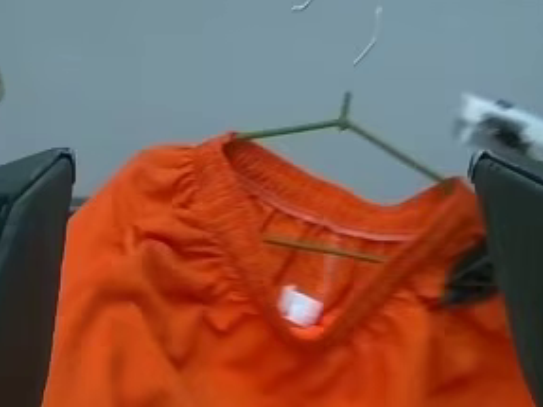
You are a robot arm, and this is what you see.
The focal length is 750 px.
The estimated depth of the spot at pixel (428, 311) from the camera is 41 centimetres.
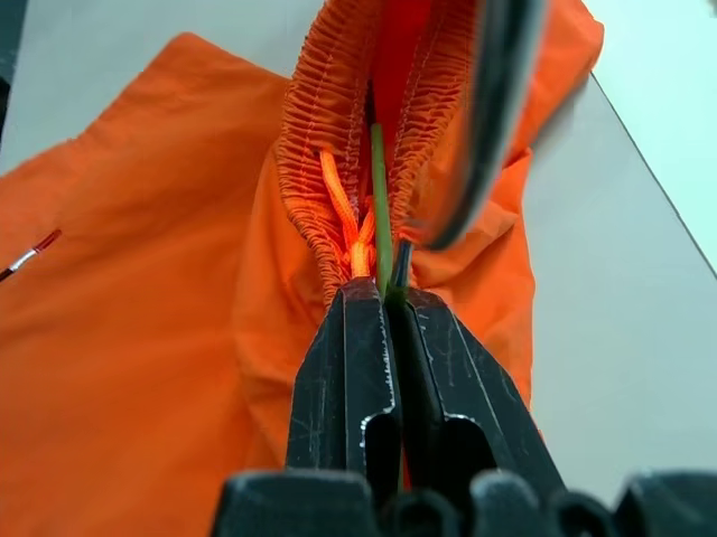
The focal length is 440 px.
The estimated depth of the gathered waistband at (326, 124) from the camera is 13 centimetres.
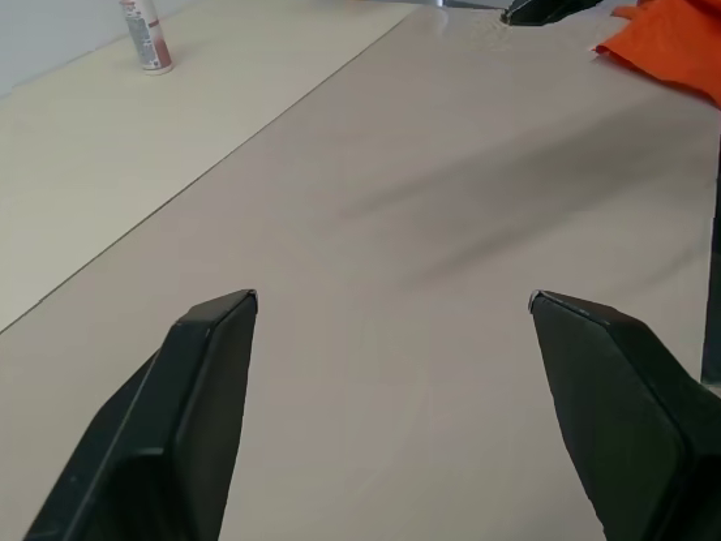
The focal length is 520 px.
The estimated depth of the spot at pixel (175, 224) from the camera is 37 centimetres.
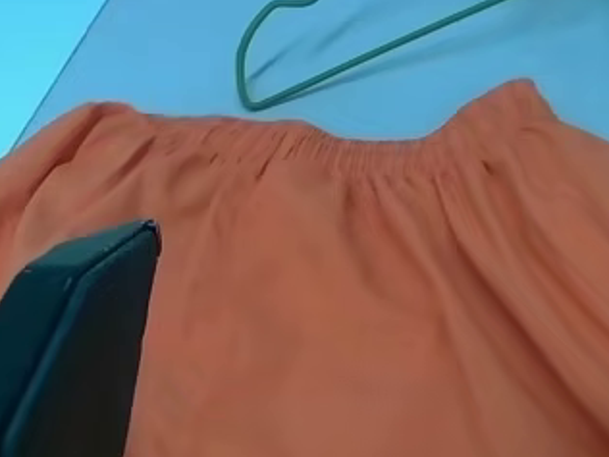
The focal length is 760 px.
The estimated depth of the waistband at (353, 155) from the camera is 35 centimetres.
